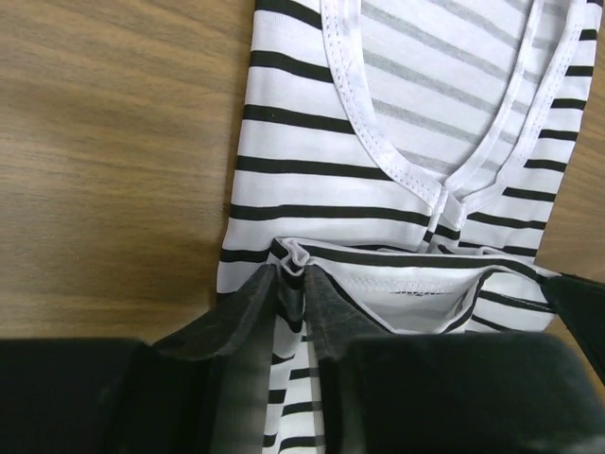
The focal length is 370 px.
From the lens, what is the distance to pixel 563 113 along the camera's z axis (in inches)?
8.29

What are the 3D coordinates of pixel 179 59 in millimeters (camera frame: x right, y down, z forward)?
(-42, -58, 124)

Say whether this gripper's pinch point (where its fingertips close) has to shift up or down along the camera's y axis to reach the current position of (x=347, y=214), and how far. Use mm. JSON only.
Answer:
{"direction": "up", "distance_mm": 24}

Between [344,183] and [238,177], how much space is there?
4.6cm

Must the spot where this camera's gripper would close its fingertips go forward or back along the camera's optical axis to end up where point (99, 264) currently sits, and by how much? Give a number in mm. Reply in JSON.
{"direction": "back", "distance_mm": 22}

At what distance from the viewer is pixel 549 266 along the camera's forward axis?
24.8 centimetres

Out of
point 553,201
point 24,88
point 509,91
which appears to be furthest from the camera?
point 553,201

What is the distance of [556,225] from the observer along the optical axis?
9.47 inches

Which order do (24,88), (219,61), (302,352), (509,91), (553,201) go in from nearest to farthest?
1. (24,88)
2. (219,61)
3. (302,352)
4. (509,91)
5. (553,201)

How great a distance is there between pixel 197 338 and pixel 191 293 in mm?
71

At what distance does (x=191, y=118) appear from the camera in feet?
0.425

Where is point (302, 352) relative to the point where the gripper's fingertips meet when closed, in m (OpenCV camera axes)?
(0.005, 0.038, 0.018)

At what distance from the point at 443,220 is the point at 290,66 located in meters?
0.107

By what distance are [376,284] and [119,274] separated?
107mm

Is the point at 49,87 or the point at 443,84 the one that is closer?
the point at 49,87

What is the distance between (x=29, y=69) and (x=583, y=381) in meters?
0.143

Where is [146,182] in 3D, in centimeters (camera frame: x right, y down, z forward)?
(-5.5, -1.7, 12.8)

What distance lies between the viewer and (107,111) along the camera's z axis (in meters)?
0.118

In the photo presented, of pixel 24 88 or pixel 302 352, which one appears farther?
pixel 302 352

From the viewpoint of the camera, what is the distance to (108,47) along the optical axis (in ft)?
0.375

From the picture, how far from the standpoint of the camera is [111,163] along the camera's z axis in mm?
122

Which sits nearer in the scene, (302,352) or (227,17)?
(227,17)

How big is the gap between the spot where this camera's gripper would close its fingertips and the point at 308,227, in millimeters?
21

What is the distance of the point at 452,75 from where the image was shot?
0.563ft

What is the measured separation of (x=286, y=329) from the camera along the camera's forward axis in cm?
15.5

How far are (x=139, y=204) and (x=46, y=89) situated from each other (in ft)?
0.141

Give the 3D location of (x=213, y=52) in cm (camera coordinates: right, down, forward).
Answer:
(-3.2, -6.3, 12.8)
